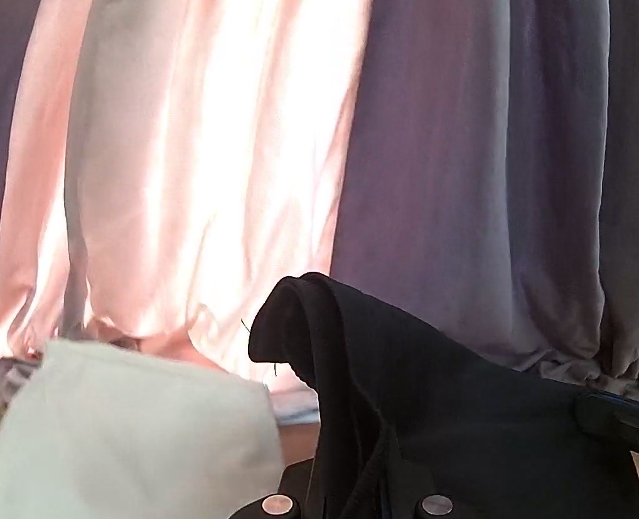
How far does pixel (440, 174) lie from the point of view of this shot (inches)? Round it. Return JSON. -> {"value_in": 16}
In this picture, how far from the camera is pixel (357, 236) (inches)? Round it. Return JSON. -> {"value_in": 19}
What depth would a depth sensor at the camera report for pixel (299, 475) (inches)? Round it. Return JSON. -> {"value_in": 3}
In this image, which is closer: pixel (522, 390) or pixel (592, 228)? Return JSON. -> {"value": "pixel (522, 390)"}
How far from the camera would you say pixel (84, 400) is (inches)? Round it. Return JSON. -> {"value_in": 9}
At what distance from the camera does pixel (245, 138) appear (inches)? Round it. Return JSON. -> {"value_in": 15}
